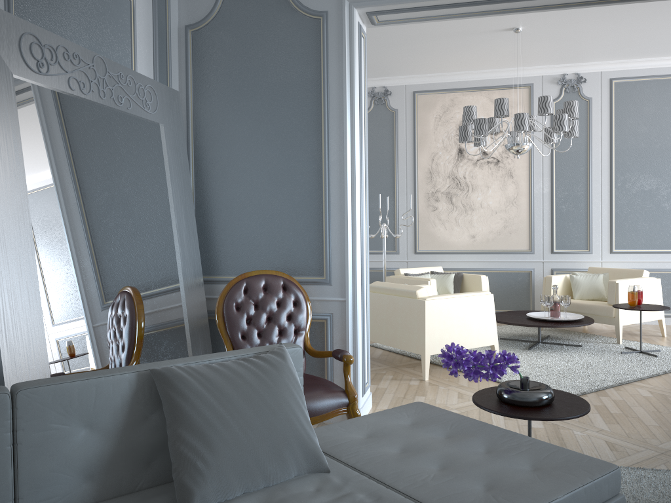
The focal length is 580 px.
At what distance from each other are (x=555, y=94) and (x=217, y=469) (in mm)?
5892

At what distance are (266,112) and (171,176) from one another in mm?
618

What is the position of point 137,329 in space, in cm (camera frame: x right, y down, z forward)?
(-86, 38, 252)

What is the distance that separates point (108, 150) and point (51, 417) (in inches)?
55.2

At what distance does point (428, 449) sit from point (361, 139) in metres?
1.81

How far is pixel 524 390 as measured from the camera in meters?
2.13

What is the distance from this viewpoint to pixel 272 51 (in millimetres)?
3131

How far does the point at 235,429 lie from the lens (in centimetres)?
146

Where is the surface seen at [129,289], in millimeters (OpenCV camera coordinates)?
(-889, 206, 2505)

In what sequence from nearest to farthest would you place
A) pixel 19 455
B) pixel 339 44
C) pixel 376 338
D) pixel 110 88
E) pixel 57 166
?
pixel 19 455 → pixel 57 166 → pixel 110 88 → pixel 339 44 → pixel 376 338

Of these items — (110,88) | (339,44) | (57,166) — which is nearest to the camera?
(57,166)

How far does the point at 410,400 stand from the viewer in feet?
11.4

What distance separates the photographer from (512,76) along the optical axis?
6317 millimetres

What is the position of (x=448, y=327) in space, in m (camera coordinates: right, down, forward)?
(0.79, 0.61, 4.07)

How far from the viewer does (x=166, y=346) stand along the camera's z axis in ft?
8.97

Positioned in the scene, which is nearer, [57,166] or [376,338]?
[57,166]

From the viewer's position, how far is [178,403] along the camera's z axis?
4.76 ft

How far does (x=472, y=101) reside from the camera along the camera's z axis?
21.1ft

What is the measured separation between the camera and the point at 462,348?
6.85 feet

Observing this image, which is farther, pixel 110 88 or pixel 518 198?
pixel 518 198

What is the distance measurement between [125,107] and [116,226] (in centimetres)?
56

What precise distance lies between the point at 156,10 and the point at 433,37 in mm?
2930
